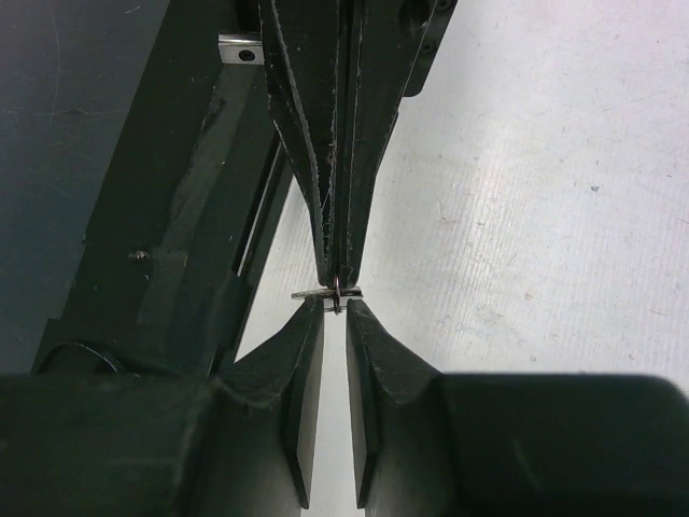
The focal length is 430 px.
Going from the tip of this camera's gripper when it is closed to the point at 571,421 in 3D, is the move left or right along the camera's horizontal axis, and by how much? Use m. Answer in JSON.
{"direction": "right", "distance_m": 0.020}

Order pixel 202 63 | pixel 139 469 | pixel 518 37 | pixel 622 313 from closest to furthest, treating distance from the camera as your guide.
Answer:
pixel 139 469 → pixel 622 313 → pixel 518 37 → pixel 202 63

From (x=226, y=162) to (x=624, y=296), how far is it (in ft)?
1.037

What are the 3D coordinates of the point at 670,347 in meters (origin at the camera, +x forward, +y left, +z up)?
(0.286, -0.224, -0.062)

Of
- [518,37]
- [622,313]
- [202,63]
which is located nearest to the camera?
[622,313]

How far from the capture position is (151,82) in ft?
1.202

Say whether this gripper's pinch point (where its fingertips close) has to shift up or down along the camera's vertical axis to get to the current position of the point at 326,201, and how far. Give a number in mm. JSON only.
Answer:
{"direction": "up", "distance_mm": 35}

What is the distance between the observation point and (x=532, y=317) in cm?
30.0

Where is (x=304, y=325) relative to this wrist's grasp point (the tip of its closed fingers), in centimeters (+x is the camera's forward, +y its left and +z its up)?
(-3.4, 0.7, 0.0)

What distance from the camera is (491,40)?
1.100 feet

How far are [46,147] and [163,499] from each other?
438 mm

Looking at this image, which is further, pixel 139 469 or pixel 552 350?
pixel 552 350

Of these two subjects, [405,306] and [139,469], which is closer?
[139,469]

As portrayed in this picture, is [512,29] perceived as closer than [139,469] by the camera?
No

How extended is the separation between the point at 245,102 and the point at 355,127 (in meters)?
0.269

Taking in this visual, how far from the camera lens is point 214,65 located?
0.362m

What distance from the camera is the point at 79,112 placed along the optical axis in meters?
0.371

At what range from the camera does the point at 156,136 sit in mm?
358

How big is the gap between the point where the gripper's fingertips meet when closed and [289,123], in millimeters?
70

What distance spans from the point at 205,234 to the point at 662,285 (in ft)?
1.113

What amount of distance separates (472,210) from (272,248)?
155 millimetres

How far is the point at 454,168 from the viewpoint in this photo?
0.323 meters

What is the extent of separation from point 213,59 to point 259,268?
187 mm

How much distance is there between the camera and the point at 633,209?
302 millimetres

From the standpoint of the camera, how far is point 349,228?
0.423ft

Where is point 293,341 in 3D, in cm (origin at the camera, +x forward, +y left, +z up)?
(10.2, 1.2, -2.0)

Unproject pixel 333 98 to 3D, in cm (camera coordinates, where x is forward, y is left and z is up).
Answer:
(11.3, 0.2, 4.2)
